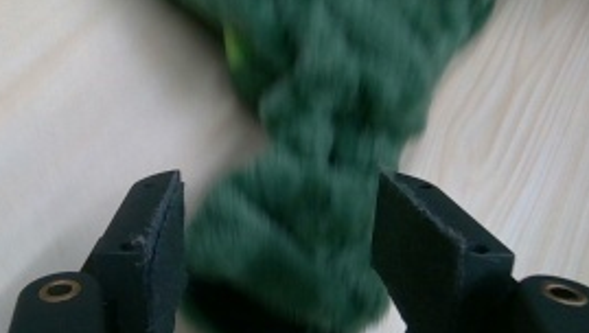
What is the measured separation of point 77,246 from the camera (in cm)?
13.5

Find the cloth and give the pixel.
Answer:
[344,58]

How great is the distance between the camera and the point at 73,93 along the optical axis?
15.6cm

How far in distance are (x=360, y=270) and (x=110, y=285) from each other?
69 mm

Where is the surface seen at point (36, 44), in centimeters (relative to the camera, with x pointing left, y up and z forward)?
(9.2, 4.3, 16.0)

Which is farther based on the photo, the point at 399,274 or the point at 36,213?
the point at 36,213

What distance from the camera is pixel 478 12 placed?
0.222 m

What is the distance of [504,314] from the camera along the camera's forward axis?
2.91 inches

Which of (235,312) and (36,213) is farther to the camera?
(36,213)

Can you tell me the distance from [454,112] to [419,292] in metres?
0.136

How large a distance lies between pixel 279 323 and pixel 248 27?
0.345 ft

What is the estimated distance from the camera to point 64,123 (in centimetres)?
15.0

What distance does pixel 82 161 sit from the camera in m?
0.147

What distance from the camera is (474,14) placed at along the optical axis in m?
0.219

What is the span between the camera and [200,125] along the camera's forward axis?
166mm

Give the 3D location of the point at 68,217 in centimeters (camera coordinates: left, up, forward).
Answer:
(6.9, -1.6, 13.8)

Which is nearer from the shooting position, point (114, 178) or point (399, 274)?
point (399, 274)

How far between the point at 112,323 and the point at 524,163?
0.184m
